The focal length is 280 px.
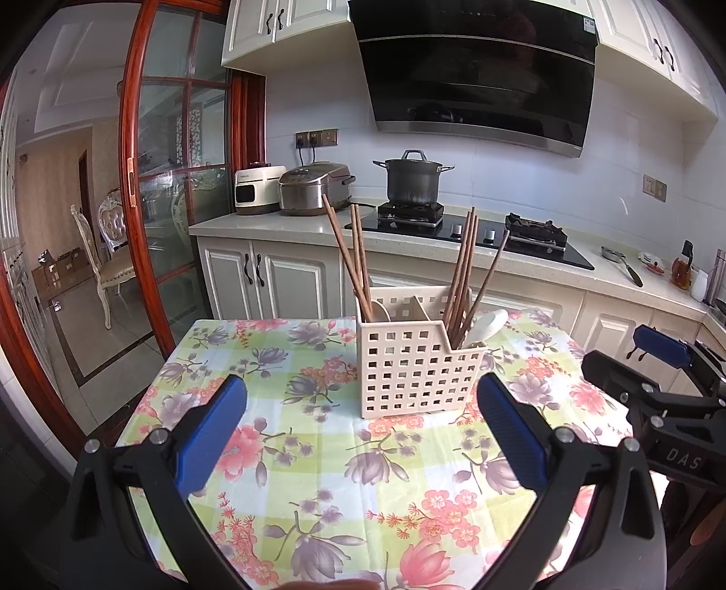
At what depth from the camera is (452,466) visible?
0.266 m

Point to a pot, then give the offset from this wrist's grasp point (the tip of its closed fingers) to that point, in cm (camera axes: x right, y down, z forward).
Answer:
[413,179], offset (17.6, -43.7, 74.8)

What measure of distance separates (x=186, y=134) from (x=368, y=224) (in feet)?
3.595

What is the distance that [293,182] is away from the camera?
1.029m

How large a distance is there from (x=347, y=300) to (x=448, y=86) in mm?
909

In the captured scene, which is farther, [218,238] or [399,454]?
[218,238]

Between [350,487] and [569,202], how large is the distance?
52.73 inches

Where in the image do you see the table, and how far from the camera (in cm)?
(318,477), 25.8 cm

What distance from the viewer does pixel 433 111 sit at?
3.039ft

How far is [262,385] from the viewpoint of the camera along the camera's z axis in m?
0.384

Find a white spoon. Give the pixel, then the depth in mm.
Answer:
[486, 325], 308 mm

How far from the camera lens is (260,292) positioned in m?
1.083

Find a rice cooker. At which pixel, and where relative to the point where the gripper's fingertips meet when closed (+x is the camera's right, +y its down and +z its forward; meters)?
[316,189], offset (-0.180, -0.469, 0.908)

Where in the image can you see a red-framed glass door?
(150,182)

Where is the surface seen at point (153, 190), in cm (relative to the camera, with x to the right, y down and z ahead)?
(-97.6, -50.7, 97.2)

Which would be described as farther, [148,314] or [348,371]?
[148,314]

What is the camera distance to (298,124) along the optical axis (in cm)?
129.0

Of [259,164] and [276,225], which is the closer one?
[276,225]

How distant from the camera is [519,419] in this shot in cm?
7.7

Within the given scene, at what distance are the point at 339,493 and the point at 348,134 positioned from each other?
1.420 metres

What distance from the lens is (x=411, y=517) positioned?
0.700ft

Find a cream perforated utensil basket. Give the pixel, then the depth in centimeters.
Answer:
(415, 368), 29.8 centimeters

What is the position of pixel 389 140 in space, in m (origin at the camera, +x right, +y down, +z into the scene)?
(0.133, -0.747, 1.168)
